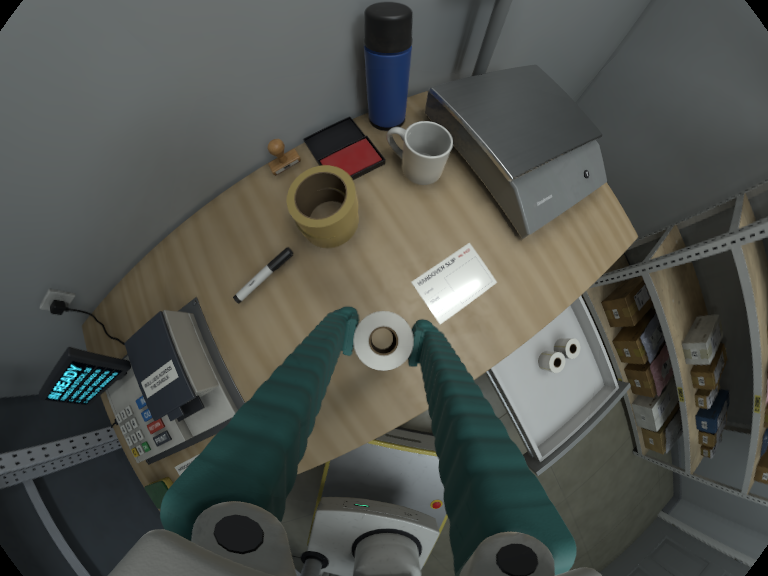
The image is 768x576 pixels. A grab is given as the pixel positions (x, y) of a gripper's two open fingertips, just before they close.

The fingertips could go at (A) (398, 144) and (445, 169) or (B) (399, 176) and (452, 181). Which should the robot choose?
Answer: A

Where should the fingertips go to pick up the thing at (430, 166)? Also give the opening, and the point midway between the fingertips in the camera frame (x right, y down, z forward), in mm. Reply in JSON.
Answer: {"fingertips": [[400, 144], [451, 156]], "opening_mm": 90, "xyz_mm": [71, -234, 427]}

